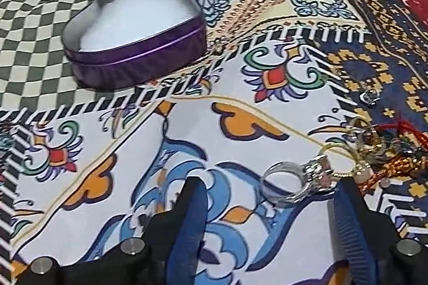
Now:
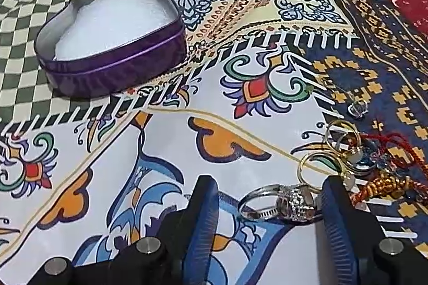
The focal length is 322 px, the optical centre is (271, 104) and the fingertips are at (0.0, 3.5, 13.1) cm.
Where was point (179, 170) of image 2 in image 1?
[203, 149]
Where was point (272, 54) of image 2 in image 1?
[289, 46]
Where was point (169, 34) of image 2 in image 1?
[191, 28]
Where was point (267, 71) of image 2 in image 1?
[285, 61]
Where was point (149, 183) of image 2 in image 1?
[175, 163]
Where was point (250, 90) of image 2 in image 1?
[269, 78]
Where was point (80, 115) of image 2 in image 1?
[105, 105]
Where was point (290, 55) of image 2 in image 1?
[307, 47]
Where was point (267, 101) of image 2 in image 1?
[285, 88]
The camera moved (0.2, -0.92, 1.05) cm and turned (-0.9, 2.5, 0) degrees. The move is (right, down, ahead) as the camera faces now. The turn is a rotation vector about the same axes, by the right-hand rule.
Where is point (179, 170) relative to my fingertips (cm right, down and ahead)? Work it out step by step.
In image 1: (203, 149)
Lens distortion: small
Corrected for the turn = (203, 149) rotated by (0.9, -2.5, 0) degrees = (188, 144)
Parallax in y = 144 − 170 = -26 px
Pixels from centre = 144 − 104 = 40 px
Depth = (focal length × move down − pixels from centre × move ahead) / parallax = (322 × (-0.92) − 40 × 1.05) / (-26) = (-296.24 − 42) / (-26) = -338.24 / (-26) = 13.0 cm
Right of the camera ≈ -3.9 cm
Down from the camera ≈ 2.8 cm
Offset = (right, down, depth) − fingertips = (-3.9, 2.8, 13.0) − (0.0, 3.5, 13.1) = (-3.9, -0.7, -0.1) cm
Between the fingers? maybe
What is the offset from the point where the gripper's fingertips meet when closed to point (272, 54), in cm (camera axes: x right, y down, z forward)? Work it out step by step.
In image 1: (289, 46)
Lens distortion: small
Corrected for the turn = (289, 46) rotated by (0.9, -2.5, 0) degrees = (275, 41)
Parallax in y = 41 − 54 = -13 px
Pixels from centre = 41 − 104 = -63 px
Depth = (focal length × move down − pixels from centre × move ahead) / parallax = (322 × (-0.92) − (-63) × 1.05) / (-13) = (-296.24 − (-66.15)) / (-13) = -230.09 / (-13) = 17.7 cm
Right of the camera = (x − centre x) × depth / focal length = (272 − 271) × 17.7 / 322 = 0.1 cm
Down from the camera = (y − centre y) × depth / focal length = (54 − 104) × 17.7 / 322 = -2.7 cm
Offset = (right, down, depth) − fingertips = (0.1, -2.7, 17.7) − (0.0, 3.5, 13.1) = (0.1, -6.2, 4.6) cm
Between the fingers? no
